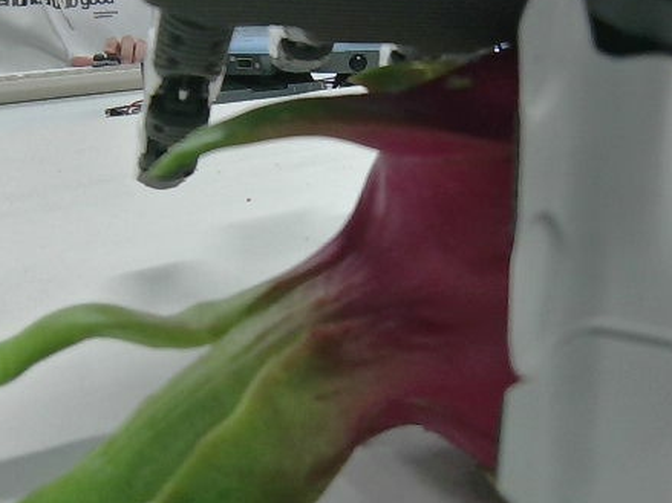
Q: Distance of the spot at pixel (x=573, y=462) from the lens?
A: Approximately 7.0 centimeters.
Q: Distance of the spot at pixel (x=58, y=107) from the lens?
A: Approximately 84.8 centimeters.
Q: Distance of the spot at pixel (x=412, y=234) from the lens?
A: Approximately 11.4 centimeters.
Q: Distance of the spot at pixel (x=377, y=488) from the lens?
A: Approximately 15.7 centimeters.
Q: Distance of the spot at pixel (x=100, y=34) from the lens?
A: Approximately 131.0 centimeters.
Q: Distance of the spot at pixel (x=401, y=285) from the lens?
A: Approximately 11.8 centimeters.
